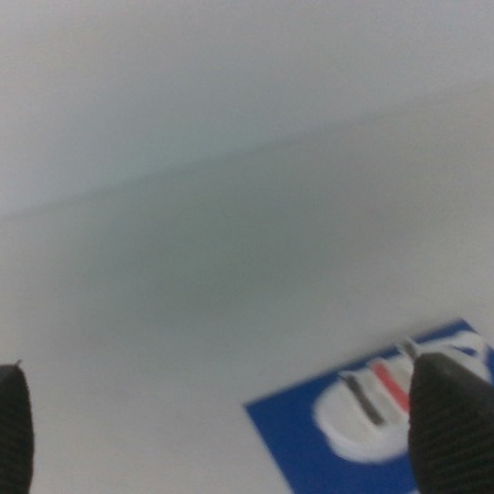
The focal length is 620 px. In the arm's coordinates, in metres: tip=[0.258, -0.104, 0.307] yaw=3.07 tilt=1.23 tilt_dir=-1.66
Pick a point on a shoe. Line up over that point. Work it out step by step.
Shoe: at (364, 419)
Where the gripper would land: below the image
Offset right in the image ≈ 0.112 m
Offset up in the image ≈ 0.165 m
Image right, in the arm's axes = (cos(yaw), sin(yaw)) = (cos(3.07), sin(3.07)) = (-0.997, 0.072)
Image up, in the arm's axes = (-sin(yaw), cos(yaw)) = (-0.072, -0.997)
Move = offset right * image right + offset up * image up = 0.112 * (-0.997, 0.072) + 0.165 * (-0.072, -0.997) = (-0.124, -0.156) m
New position = tip + move = (0.258, -0.104) + (-0.124, -0.156) = (0.134, -0.260) m
Distance to move = sqrt((-0.124)^2 + (-0.156)^2) = 0.199 m
Lined up before the move (within 0.02 m)? 0.199 >= 0.02, so no
